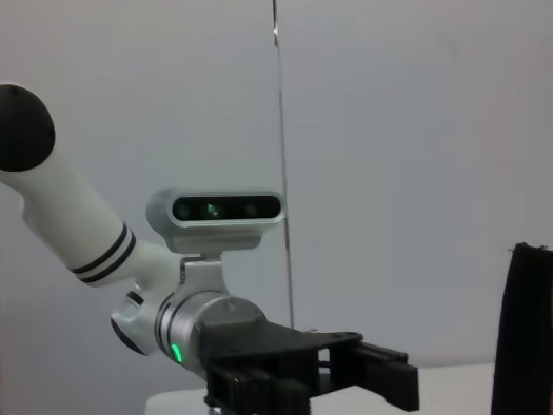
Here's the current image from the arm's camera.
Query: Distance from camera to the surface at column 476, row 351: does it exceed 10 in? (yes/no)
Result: yes
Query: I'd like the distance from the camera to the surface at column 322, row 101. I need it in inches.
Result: Estimated at 34.2 in.
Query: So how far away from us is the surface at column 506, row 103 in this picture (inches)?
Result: It's 34.9 in away.
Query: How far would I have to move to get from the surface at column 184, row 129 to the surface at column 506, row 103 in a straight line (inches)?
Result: Roughly 17.3 in in a straight line.
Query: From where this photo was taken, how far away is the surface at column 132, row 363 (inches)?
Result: 34.4 in.
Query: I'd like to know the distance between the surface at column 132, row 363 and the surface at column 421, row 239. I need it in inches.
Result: Estimated: 17.1 in.
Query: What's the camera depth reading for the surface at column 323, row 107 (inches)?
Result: Its depth is about 34.2 in.
